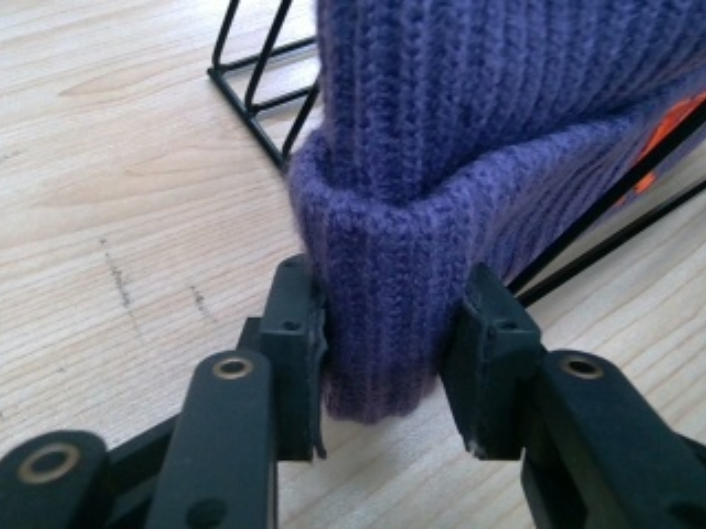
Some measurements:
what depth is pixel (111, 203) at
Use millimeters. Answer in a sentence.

From where the picture was taken, pixel (111, 203) is about 172 mm away.

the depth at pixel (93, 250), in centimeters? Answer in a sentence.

Pixel (93, 250) is at a depth of 16.1 cm.

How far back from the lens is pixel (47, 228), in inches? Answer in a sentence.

The z-distance from the camera to pixel (47, 228) is 6.4 in.

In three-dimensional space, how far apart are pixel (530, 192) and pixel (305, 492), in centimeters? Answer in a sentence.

Measured point to point, pixel (530, 192) and pixel (305, 492) are 10.0 cm apart.

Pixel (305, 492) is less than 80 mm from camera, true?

no

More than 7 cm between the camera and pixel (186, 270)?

yes

